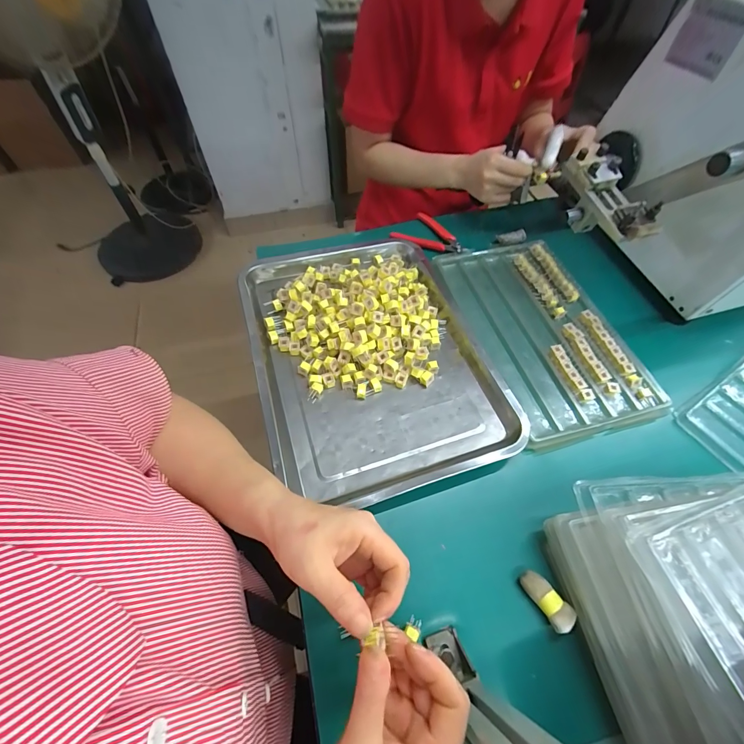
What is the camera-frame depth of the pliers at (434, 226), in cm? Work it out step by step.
Edges: (390, 233), (462, 251)
Physical size across the line of sight ≈ 12.7 cm
Apparent size = √((462 − 390)² + (251 − 233)²) = 74 px
Focal length ≈ 350 px
Distance from the camera = focal length × physical size / apparent size = 350 × 12.7 / 74 = 60.1 cm
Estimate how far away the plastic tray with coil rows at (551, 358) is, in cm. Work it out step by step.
Edges: (508, 245), (602, 431)
Physical size across the line of sight ≈ 30.0 cm
Apparent size = √((602 − 508)² + (431 − 245)²) = 208 px
Distance from the camera = focal length × physical size / apparent size = 350 × 30.0 / 208 = 50.5 cm
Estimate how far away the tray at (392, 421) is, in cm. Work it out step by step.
Edges: (351, 245), (398, 496)
Physical size across the line of sight ≈ 33.2 cm
Apparent size = √((398 − 351)² + (496 − 245)²) = 255 px
Distance from the camera = focal length × physical size / apparent size = 350 × 33.2 / 255 = 45.6 cm
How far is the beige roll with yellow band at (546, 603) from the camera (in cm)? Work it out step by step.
Edges: (526, 570), (572, 630)
Physical size across the line of sight ≈ 6.9 cm
Apparent size = √((572 − 526)² + (630 − 570)²) = 76 px
Distance from the camera = focal length × physical size / apparent size = 350 × 6.9 / 76 = 31.8 cm
